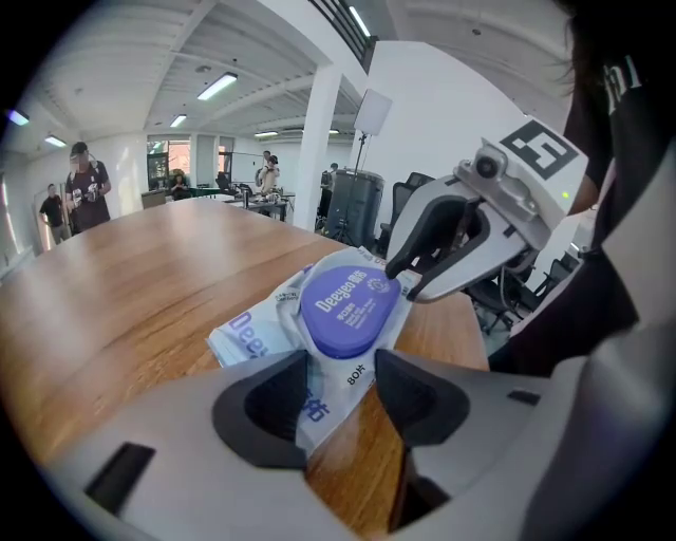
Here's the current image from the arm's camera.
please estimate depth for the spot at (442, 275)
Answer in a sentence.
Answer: Seen from the camera, the spot at (442, 275) lies at a depth of 3.8 in.
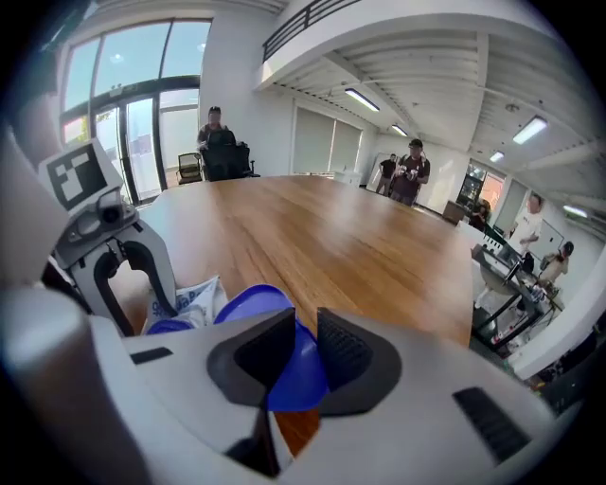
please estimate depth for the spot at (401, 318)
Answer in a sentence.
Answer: Seen from the camera, the spot at (401, 318) lies at a depth of 5.7 in.
